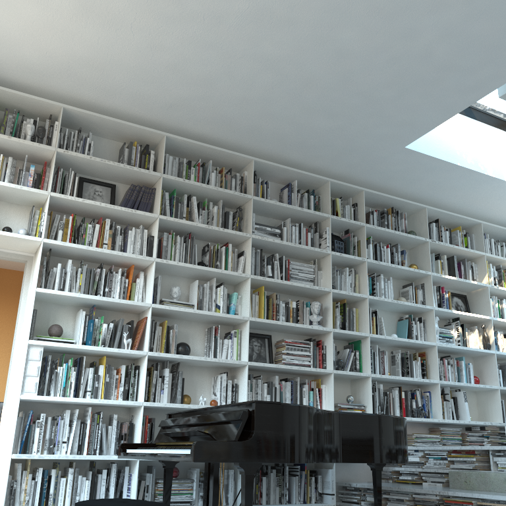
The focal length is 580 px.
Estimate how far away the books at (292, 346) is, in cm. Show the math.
Edges: (274, 346), (310, 347)
Physical size ≈ 31.4 cm
Apparent size = sqrt((310 - 274)^2 + (347 - 346)^2) = 36 px
Distance from the camera = focal length * physical size / apparent size = 580 * 31.4 / 36 = 505.9 cm
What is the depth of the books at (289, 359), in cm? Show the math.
Edges: (275, 360), (310, 360)
Physical size ≈ 31.4 cm
Apparent size = 310 - 275 = 35 px
Distance from the camera = focal length * physical size / apparent size = 580 * 31.4 / 35 = 520.3 cm
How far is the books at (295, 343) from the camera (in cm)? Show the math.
Edges: (275, 342), (310, 343)
Physical size ≈ 31.6 cm
Apparent size = sqrt((310 - 275)^2 + (343 - 342)^2) = 35 px
Distance from the camera = focal length * physical size / apparent size = 580 * 31.6 / 35 = 523.7 cm
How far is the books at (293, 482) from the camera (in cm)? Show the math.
Edges: (294, 465), (294, 504)
Physical size ≈ 32.7 cm
Apparent size = 504 - 465 = 39 px
Distance from the camera = focal length * physical size / apparent size = 580 * 32.7 / 39 = 486.3 cm
